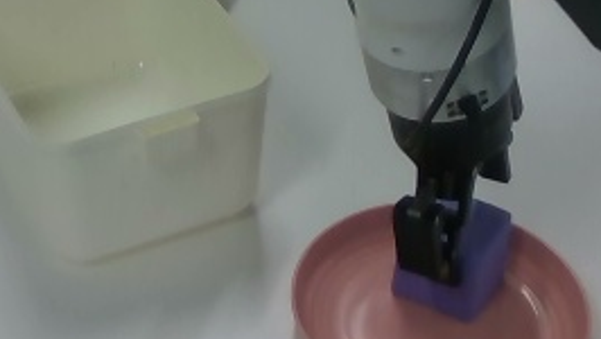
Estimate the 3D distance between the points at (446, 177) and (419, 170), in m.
0.02
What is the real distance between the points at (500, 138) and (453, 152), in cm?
3.2
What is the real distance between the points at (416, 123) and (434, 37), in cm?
9.0
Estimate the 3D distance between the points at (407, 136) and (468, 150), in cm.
3.7
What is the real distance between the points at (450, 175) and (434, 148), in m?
0.03
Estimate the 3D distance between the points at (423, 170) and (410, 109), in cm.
6.9
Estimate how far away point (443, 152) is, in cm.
83.0
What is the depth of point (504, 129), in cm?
83.7
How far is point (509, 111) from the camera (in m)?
0.84
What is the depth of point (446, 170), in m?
0.84
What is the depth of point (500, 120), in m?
0.83
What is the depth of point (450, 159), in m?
0.83
